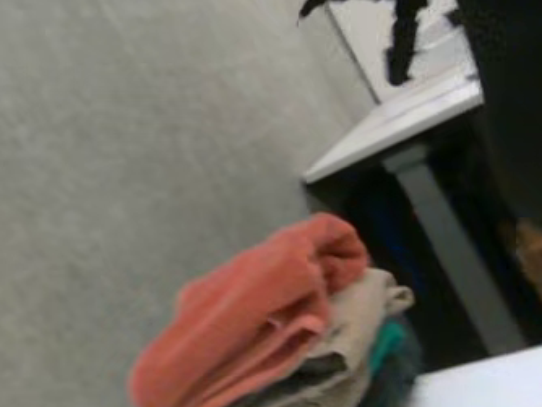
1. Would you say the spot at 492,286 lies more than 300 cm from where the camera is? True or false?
false
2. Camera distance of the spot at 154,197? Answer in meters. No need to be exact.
It's 1.22 m away.
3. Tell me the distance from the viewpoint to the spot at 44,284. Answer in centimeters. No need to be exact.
The depth is 92 cm.
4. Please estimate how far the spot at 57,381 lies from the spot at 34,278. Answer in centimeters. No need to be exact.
Close to 15 cm.
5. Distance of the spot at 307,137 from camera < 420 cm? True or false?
true
